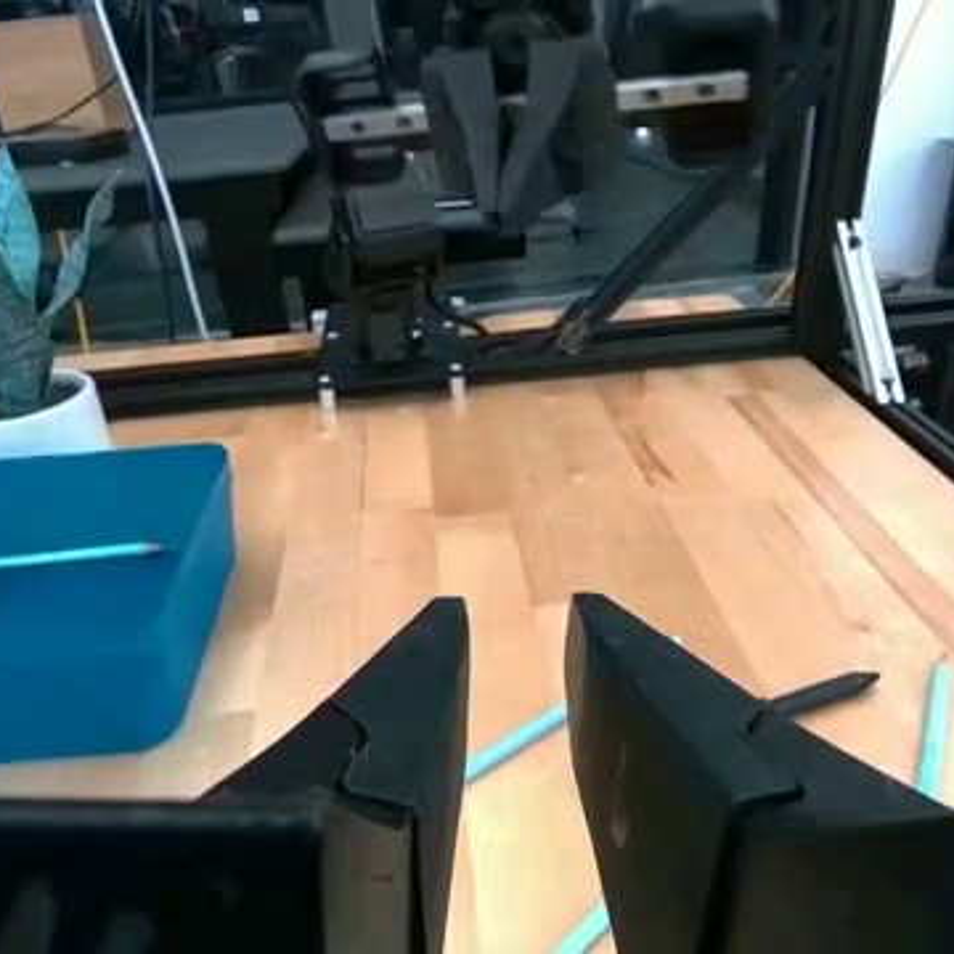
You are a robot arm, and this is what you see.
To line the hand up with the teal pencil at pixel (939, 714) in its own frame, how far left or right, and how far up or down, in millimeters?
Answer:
204 millimeters to the right, then 163 millimeters down
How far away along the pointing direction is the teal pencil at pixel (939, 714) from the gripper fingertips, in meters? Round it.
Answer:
0.22 meters
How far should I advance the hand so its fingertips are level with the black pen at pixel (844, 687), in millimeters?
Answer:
231 millimeters
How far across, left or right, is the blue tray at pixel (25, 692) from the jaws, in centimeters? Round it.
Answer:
19 centimeters to the left
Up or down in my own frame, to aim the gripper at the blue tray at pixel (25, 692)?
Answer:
Down
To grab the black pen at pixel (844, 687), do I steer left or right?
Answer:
Right
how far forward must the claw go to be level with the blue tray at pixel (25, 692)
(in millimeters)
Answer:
212 millimeters
